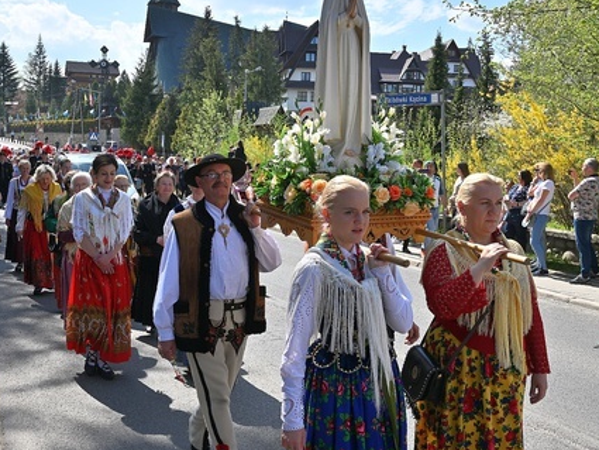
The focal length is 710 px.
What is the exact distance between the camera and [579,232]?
1319 cm

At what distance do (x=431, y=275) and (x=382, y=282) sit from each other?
37cm

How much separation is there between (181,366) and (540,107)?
1238 cm

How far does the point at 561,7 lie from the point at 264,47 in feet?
201

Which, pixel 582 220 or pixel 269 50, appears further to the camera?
pixel 269 50

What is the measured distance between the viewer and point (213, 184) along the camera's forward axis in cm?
449

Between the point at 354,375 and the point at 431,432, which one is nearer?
the point at 354,375

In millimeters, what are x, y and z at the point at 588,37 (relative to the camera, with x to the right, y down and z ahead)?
(5412, -3526, 13449)

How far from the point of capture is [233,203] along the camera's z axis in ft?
14.9

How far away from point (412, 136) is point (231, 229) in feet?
60.7

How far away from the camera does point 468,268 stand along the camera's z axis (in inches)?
138

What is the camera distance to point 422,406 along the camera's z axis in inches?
152

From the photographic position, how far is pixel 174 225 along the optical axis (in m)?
4.37

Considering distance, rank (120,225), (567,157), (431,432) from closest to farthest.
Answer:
(431,432) < (120,225) < (567,157)

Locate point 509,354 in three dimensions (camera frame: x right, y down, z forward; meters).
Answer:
(1.04, 0.64, 3.60)

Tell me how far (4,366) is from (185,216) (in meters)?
3.94

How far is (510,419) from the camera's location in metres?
3.60

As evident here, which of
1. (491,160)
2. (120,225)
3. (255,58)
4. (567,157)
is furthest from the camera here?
(255,58)

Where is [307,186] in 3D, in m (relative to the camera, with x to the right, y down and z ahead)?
(0.06, -0.29, 5.28)

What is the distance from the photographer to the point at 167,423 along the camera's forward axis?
18.7ft

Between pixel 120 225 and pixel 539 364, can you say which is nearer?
pixel 539 364

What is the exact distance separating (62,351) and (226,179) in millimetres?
4292

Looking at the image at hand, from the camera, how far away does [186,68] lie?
7891 cm
